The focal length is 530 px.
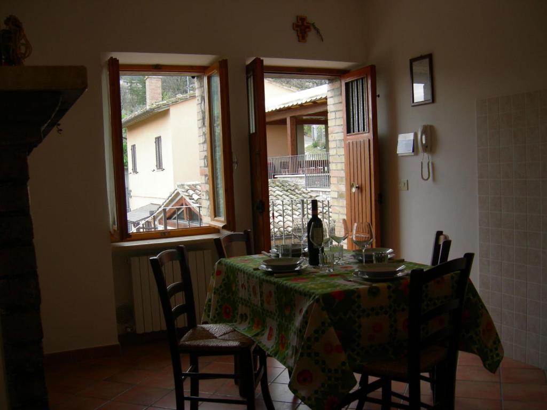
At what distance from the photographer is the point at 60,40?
368 centimetres

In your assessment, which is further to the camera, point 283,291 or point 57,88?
point 283,291

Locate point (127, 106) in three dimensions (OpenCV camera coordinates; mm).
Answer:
(-1242, -841, 4488)

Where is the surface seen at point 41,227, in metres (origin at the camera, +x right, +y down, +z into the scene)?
(-1.63, 0.16, 3.70)

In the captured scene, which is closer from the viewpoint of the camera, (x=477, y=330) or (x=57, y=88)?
(x=57, y=88)

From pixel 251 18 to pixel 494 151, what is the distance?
2.14 metres

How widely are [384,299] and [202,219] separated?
9.31 ft

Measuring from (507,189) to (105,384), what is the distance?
284cm

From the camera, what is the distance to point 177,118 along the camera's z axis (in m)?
5.83

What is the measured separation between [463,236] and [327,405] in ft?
7.08

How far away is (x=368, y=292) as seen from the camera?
84.0 inches

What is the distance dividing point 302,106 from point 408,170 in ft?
12.7

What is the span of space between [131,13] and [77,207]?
1482 millimetres

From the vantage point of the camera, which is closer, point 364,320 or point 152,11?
point 364,320

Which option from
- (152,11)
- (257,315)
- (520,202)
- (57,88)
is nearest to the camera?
(57,88)

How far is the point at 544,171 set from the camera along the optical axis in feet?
10.2

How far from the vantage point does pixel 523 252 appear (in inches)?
129

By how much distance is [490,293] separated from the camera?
3.55 meters

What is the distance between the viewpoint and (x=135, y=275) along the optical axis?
4031 mm

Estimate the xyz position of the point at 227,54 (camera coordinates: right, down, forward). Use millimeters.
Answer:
(-361, -1194, 4160)

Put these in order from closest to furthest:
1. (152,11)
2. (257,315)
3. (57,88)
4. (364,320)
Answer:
(57,88) → (364,320) → (257,315) → (152,11)

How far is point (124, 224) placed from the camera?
389cm

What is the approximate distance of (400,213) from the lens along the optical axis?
4375 mm
